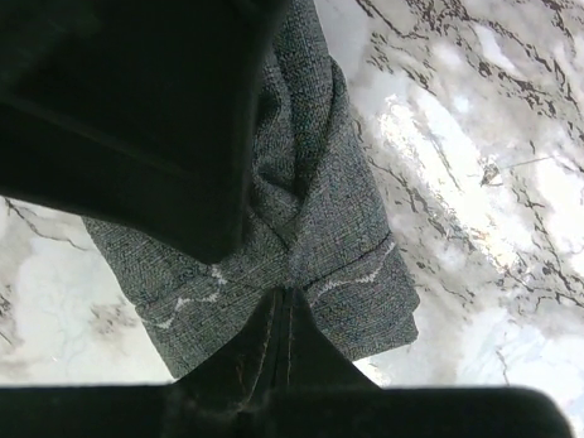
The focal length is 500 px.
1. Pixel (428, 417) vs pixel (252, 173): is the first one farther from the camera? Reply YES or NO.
NO
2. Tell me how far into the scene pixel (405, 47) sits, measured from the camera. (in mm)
roughly 153 mm
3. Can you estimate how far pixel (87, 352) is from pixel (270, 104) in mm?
roughly 115 mm
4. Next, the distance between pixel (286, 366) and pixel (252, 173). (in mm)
roughly 71 mm
